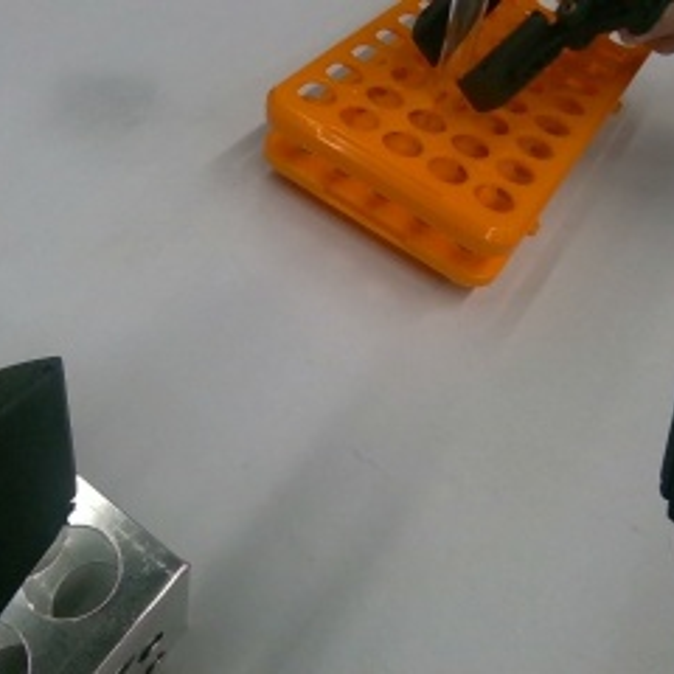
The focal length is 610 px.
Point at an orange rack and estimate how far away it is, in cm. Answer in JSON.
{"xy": [442, 175], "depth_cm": 26.3}
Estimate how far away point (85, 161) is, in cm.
29.0
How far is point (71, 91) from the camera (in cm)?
31.5
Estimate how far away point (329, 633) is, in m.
0.193
